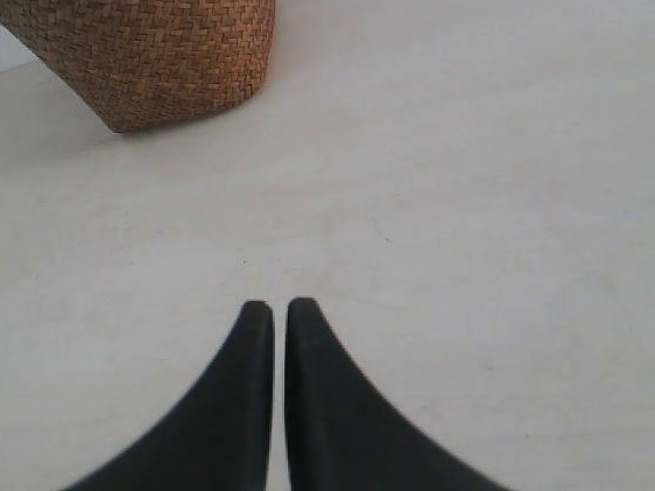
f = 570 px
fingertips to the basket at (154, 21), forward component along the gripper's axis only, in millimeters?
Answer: 334 mm
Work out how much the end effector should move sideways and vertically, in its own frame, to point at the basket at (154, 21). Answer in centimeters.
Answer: Left: 8.7 cm, then up: 3.9 cm
